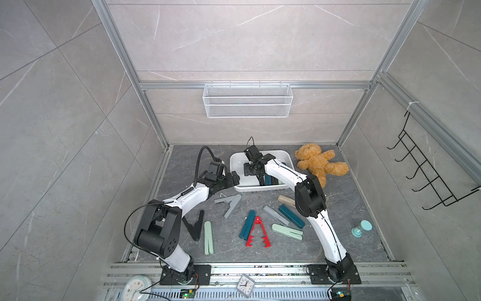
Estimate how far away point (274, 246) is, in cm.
82.7
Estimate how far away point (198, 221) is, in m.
0.881
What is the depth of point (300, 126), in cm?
116.4
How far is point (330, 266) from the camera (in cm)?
67.6
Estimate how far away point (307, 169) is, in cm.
107.5
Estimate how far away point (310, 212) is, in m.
0.618
